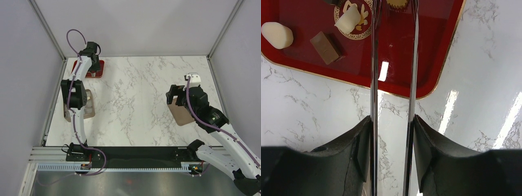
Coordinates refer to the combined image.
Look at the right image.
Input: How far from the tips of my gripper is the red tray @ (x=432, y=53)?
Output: 0.106 m
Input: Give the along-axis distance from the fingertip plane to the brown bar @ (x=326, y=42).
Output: 0.098 m
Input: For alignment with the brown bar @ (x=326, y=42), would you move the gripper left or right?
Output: Left
